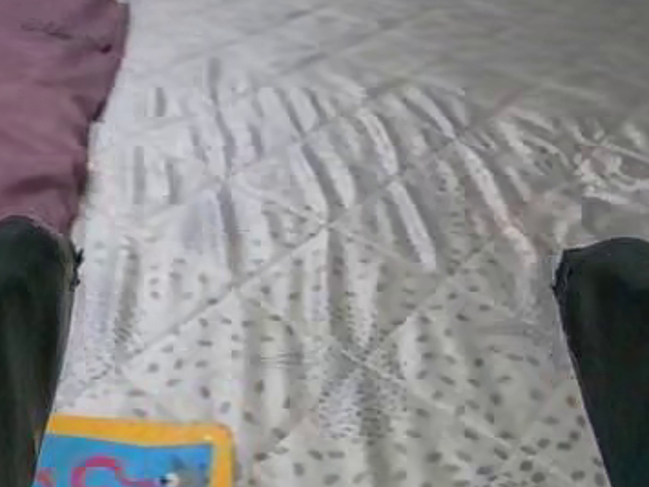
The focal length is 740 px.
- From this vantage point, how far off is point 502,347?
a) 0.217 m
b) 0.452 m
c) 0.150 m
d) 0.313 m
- b) 0.452 m
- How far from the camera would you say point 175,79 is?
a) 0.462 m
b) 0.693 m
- b) 0.693 m
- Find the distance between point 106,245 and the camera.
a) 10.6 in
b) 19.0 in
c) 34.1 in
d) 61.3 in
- b) 19.0 in
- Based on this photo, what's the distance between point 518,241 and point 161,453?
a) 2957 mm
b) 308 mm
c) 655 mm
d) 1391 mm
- b) 308 mm
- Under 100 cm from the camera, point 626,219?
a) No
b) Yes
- b) Yes
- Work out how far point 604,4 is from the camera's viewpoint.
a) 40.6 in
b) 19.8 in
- a) 40.6 in
